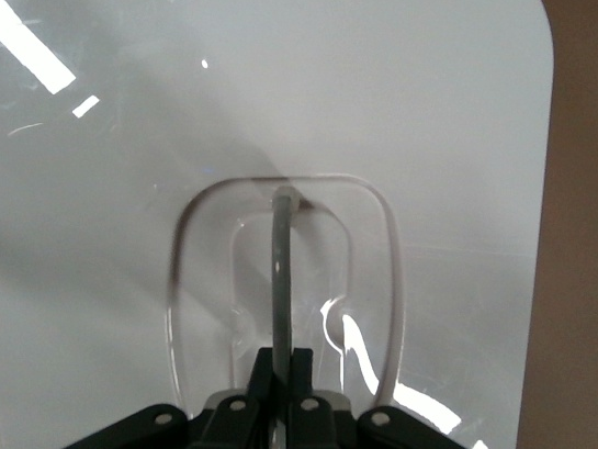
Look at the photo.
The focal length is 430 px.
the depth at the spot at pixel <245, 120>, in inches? about 7.2 in
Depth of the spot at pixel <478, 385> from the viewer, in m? about 0.229 m
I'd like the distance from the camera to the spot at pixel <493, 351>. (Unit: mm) about 226 mm
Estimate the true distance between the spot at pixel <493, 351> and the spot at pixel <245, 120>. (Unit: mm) about 177 mm
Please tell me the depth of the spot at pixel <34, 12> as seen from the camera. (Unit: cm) about 16.9 cm
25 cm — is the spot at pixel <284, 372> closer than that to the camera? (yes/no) yes
